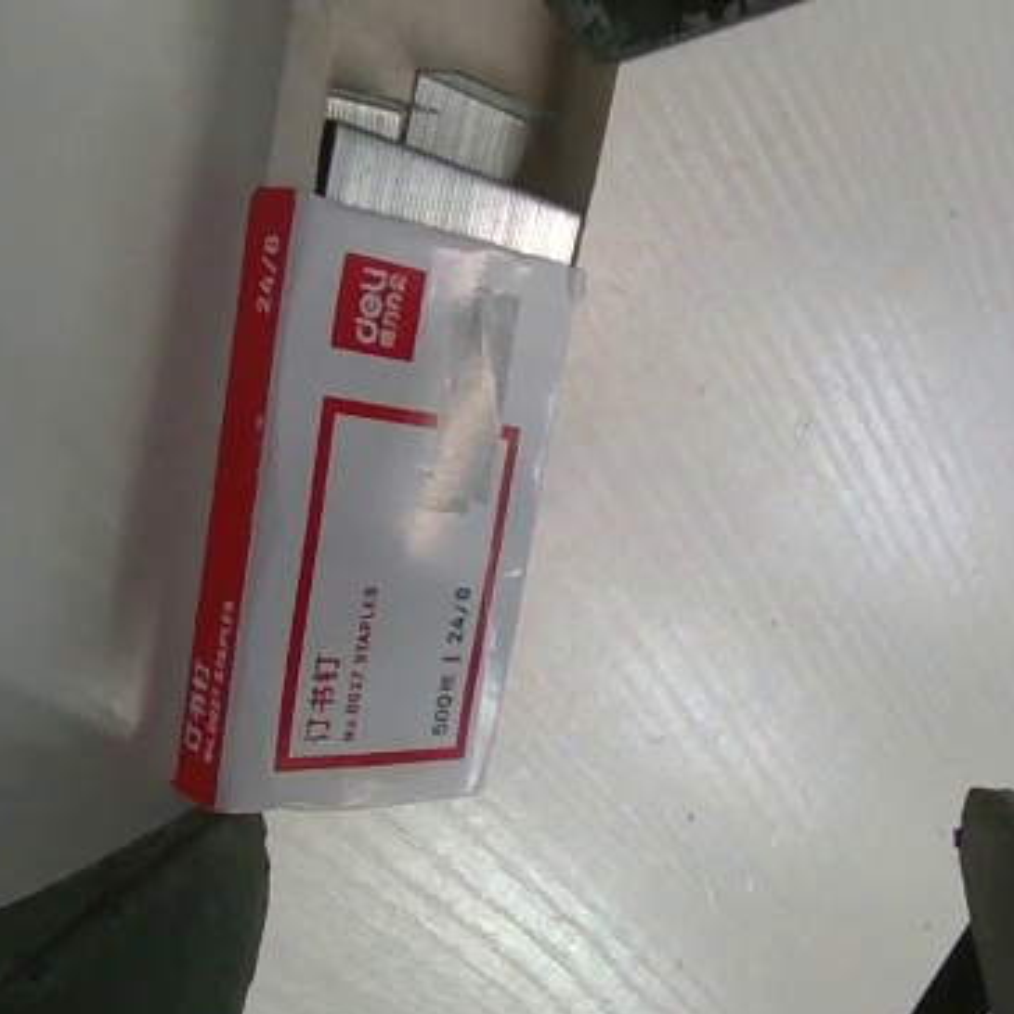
<question>Measure longest side of the box at [396, 341]. Answer in a sentence.</question>
<answer>Taking its longest dimension, the box at [396, 341] measures about 67 mm.</answer>
